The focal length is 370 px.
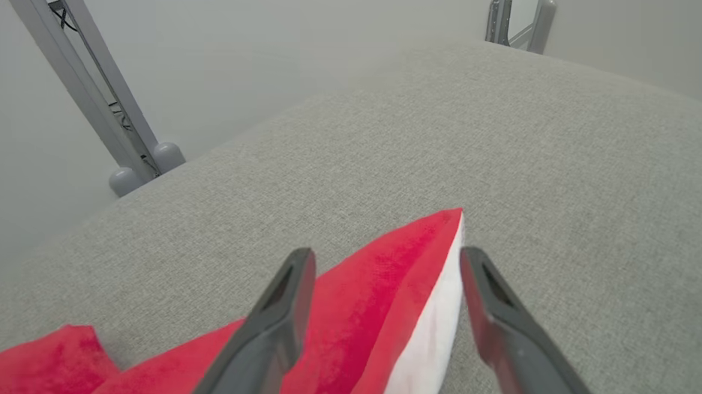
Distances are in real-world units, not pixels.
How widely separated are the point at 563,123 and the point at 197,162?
0.331 m

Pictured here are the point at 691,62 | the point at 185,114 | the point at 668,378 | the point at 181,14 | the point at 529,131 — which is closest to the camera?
the point at 668,378

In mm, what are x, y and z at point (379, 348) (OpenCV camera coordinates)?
(11, 58, 139)

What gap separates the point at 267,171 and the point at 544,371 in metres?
0.273

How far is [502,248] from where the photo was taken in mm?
219

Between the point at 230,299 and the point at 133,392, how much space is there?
2.68 inches

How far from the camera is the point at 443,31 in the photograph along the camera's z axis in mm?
923

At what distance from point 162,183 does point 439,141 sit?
234 mm

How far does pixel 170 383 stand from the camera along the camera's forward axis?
15.3cm

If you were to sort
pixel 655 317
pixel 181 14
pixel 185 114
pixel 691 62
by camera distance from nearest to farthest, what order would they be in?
pixel 655 317 → pixel 181 14 → pixel 185 114 → pixel 691 62

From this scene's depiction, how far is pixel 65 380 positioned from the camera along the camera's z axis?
6.71 inches

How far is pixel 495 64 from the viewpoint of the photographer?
1.406 ft

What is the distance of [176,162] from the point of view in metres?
0.617

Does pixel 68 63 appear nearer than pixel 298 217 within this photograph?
No

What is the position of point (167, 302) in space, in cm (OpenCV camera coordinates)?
(-10.4, 6.0, 22.0)

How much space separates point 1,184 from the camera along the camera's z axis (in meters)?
0.461

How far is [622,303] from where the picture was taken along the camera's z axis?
0.187 metres

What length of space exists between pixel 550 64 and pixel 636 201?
9.83 inches

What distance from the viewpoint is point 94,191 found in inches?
21.40

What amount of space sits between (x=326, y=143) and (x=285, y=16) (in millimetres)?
397

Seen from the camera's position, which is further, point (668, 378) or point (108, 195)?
point (108, 195)

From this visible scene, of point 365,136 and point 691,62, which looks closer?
point 365,136

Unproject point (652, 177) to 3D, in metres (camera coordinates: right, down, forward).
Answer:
(0.226, -0.015, 0.255)
